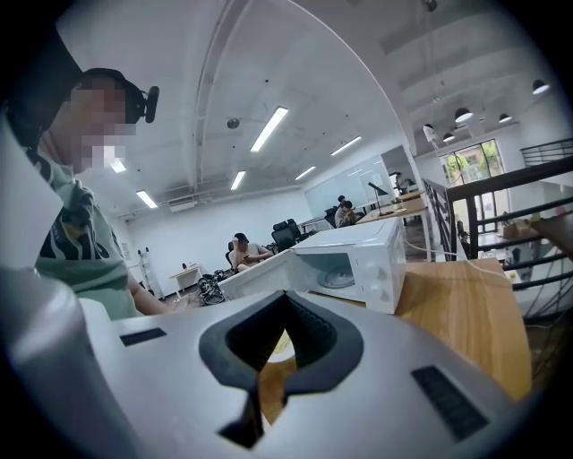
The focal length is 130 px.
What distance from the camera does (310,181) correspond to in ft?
21.03

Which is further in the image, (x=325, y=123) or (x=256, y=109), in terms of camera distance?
(x=325, y=123)

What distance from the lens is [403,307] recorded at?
328 mm

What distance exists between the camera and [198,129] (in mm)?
2093

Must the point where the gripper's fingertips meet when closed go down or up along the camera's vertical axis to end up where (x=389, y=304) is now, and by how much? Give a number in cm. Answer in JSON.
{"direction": "down", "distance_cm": 18.1}

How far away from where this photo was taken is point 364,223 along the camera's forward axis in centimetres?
59.0

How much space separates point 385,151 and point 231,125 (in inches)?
192.17

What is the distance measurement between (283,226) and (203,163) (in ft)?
10.09

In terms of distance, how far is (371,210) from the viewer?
14.775 ft

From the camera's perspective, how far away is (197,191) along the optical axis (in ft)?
13.68

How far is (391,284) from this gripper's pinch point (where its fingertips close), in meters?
0.37

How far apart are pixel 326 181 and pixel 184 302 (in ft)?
22.13

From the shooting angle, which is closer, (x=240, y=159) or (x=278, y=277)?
(x=278, y=277)

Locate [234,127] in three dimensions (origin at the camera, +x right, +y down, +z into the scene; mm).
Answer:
(-843, -1559, 1770)

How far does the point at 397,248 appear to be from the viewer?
0.38m

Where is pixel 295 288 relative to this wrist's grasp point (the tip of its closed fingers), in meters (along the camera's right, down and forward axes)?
(0.044, 0.253, 0.532)

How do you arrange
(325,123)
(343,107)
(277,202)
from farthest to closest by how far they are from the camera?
1. (277,202)
2. (325,123)
3. (343,107)

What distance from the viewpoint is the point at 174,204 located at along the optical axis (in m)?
3.67

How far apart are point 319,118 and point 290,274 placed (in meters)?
4.39

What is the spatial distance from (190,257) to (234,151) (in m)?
3.81

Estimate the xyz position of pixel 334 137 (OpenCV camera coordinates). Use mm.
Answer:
(1875, -3581, 4704)

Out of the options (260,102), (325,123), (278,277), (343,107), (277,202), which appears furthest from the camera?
(277,202)

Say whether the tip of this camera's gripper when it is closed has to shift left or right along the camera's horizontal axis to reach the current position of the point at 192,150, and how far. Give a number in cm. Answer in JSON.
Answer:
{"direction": "left", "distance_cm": 212.1}

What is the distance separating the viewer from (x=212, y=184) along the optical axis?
14.563 feet

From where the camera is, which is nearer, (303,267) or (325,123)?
(303,267)

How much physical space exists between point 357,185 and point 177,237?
696.7cm

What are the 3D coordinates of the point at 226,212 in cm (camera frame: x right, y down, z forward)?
(-235.5, -56.6, 489.5)
